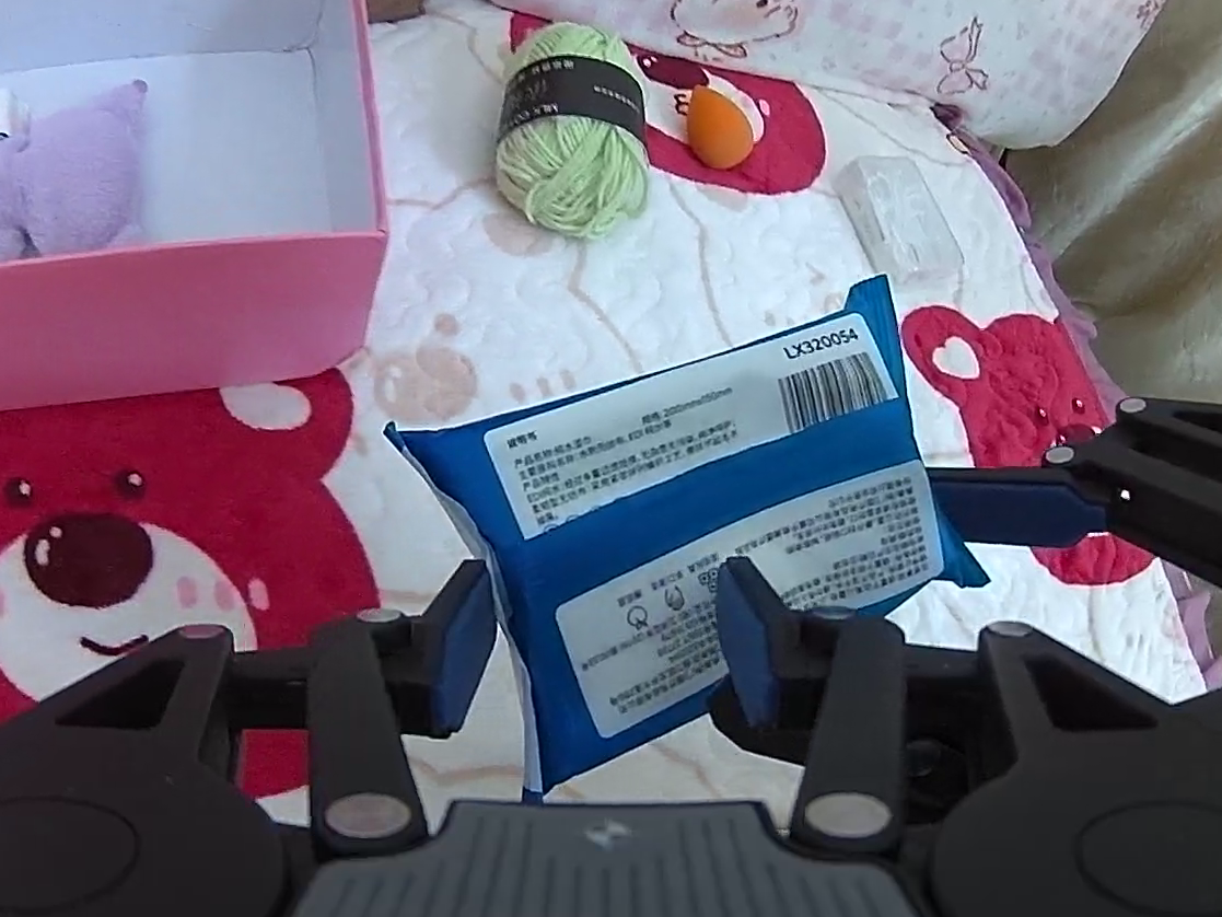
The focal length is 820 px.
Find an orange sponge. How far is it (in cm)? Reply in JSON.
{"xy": [717, 125], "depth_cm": 47.2}
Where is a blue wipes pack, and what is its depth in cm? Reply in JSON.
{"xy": [706, 502], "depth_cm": 16.6}
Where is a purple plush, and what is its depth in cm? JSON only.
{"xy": [49, 196], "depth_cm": 28.6}
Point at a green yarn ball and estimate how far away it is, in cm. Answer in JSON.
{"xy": [574, 152], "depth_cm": 37.6}
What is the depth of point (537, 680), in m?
0.152
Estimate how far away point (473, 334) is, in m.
0.378
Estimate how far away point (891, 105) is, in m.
0.600
